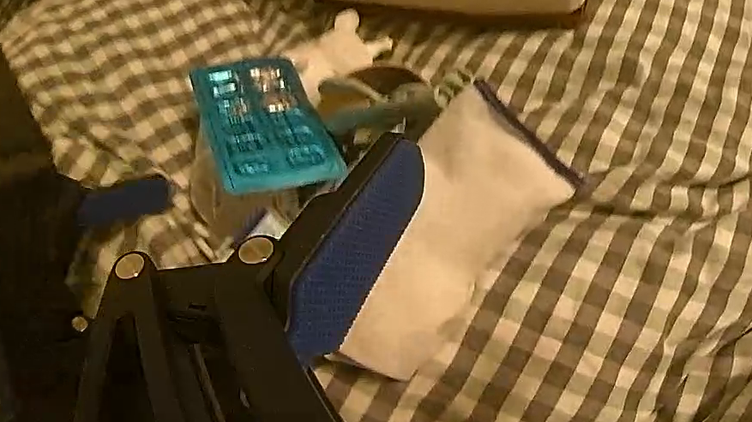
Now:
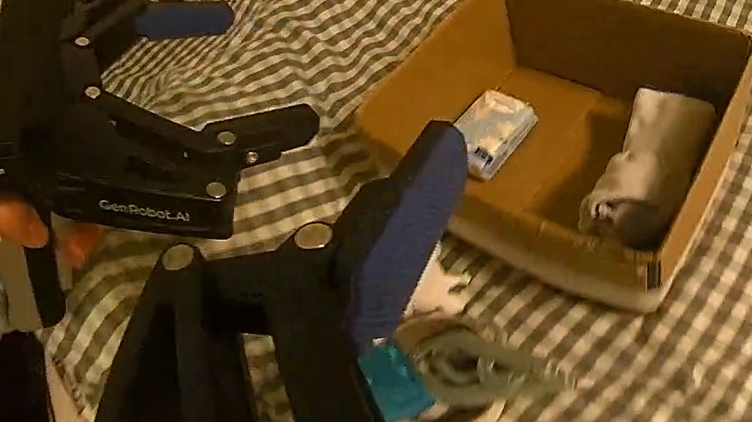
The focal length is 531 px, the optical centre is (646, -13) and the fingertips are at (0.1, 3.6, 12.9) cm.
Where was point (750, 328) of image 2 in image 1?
[683, 13]
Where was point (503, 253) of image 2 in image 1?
out of view
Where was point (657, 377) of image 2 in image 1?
[604, 76]
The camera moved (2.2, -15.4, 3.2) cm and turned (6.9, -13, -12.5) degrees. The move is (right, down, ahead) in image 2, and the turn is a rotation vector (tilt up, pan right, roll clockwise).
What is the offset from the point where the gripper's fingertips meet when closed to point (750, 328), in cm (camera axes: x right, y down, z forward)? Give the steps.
Same point in image 1: (683, 13)
Lens distortion: too large to triangulate
Depth ~ 29.0 cm
Right of the camera ~ 6.8 cm
Down from the camera ~ 22.3 cm
From the fingertips = (right, down, depth) - fingertips = (6.8, 22.3, 29.0) - (0.1, 3.6, 12.9) = (6.7, 18.7, 16.1) cm
Would the fingertips close on that exact spot? no
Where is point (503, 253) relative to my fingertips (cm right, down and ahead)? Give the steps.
Same point in image 1: out of view, so can't triangulate
Depth ~ 30.2 cm
Right of the camera ~ -9.2 cm
Down from the camera ~ 17.2 cm
From the fingertips = (right, down, depth) - fingertips = (-9.2, 17.2, 30.2) - (0.1, 3.6, 12.9) = (-9.3, 13.6, 17.3) cm
Would the fingertips close on that exact spot? no
